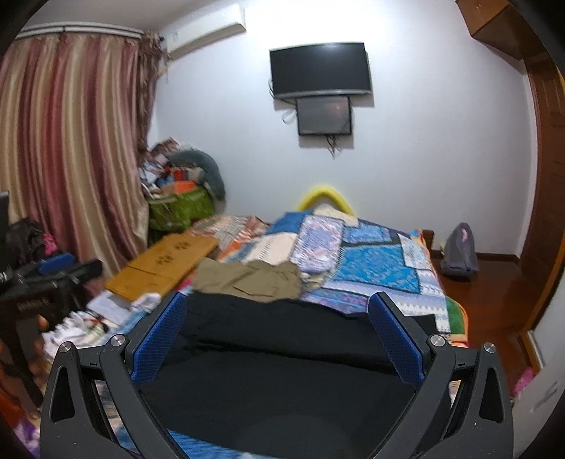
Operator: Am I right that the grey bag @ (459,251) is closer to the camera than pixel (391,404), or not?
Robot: no
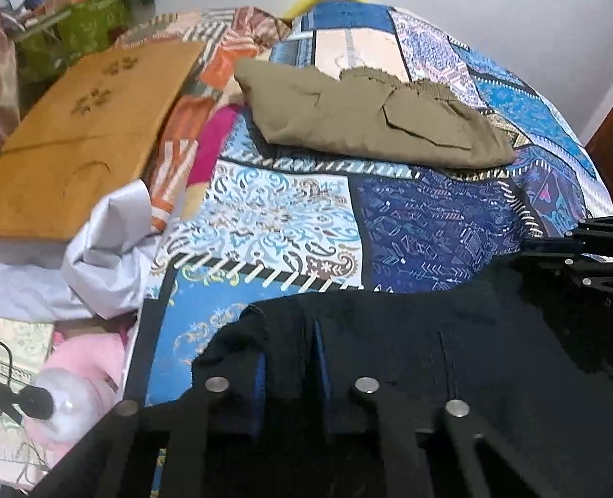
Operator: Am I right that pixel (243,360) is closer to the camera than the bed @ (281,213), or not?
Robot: yes
